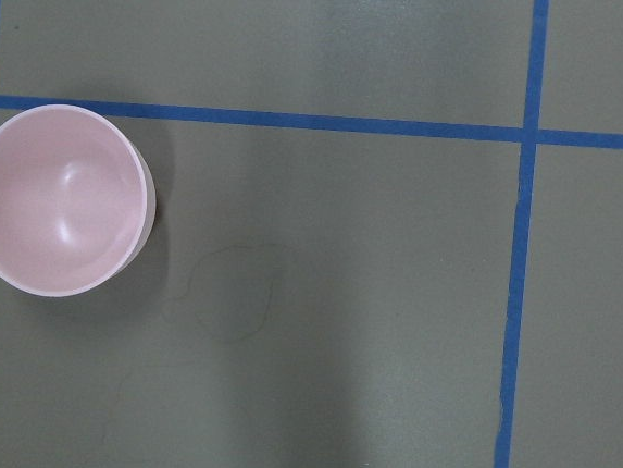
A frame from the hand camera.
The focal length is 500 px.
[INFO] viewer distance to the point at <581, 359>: 341 mm.
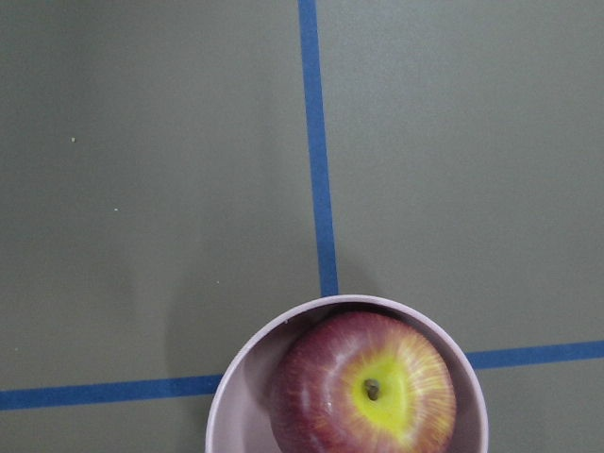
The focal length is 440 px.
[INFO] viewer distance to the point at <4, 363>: 222 mm.
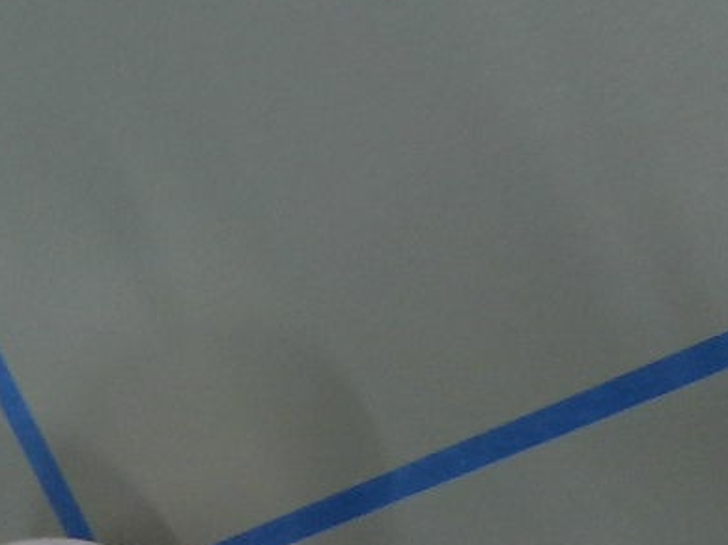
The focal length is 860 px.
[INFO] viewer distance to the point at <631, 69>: 242 mm.
